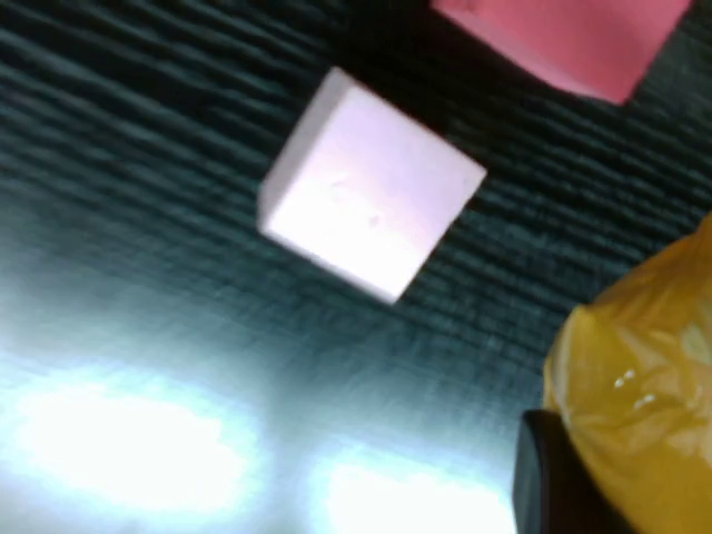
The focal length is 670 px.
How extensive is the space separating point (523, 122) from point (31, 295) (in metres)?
0.150

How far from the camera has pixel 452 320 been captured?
0.216 meters

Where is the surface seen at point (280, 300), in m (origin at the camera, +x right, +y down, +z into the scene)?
(-0.022, 0.006, 0.206)

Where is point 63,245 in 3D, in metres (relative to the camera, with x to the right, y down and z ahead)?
(-0.081, -0.010, 0.190)

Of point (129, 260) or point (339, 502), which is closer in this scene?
point (129, 260)

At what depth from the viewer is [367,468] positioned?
9.19 inches

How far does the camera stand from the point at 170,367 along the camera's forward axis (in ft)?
0.689

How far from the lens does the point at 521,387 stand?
0.228 m

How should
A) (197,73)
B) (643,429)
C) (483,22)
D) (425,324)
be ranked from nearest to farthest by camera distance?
(643,429) → (483,22) → (197,73) → (425,324)

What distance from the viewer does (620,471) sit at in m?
0.087

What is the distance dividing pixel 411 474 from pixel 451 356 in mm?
47

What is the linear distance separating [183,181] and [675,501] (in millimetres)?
147

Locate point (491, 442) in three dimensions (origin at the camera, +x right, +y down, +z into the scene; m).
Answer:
(0.048, 0.056, 0.235)

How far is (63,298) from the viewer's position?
0.197 m

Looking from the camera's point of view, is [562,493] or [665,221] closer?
[562,493]

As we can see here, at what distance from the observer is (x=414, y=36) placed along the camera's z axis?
7.20 inches

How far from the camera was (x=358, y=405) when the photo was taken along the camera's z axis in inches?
8.80

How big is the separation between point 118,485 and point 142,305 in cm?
6.6

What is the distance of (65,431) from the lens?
0.214 meters

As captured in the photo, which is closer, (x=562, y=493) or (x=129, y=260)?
(x=562, y=493)

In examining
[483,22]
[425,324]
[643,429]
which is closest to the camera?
[643,429]

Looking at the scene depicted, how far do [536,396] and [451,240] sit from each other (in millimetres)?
66

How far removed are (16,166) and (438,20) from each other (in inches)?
4.69
